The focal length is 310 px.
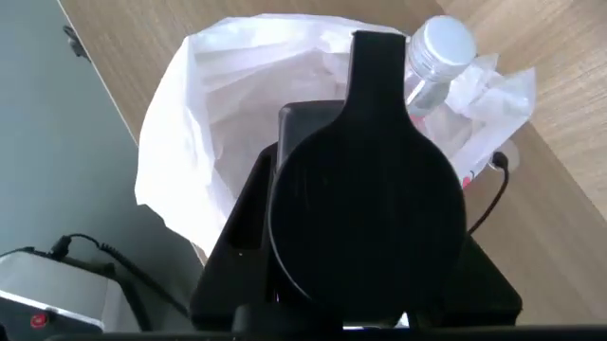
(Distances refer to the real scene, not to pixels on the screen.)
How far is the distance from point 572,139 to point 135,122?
1.733ft

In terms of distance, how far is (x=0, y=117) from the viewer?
912mm

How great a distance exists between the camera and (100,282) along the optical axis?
77.9 centimetres

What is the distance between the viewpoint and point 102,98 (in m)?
0.989

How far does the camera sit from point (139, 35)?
0.355 m

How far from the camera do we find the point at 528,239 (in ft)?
1.251

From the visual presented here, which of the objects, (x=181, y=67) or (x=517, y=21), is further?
(x=517, y=21)

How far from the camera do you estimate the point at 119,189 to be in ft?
3.049

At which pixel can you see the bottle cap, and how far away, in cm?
[444,43], 17.8 cm

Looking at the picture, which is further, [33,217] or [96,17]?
[33,217]

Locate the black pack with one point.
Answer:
[365,208]

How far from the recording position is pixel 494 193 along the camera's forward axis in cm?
39.3

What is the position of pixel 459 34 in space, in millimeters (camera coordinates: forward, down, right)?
(178, -78, 91)

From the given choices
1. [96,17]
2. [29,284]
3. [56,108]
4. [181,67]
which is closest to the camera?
[181,67]

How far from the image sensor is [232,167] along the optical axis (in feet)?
1.111

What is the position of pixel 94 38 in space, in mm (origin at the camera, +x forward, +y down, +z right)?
(343, -147, -234)

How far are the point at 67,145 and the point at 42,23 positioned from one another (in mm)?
438

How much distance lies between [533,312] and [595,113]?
0.244m

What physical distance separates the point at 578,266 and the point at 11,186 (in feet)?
4.187
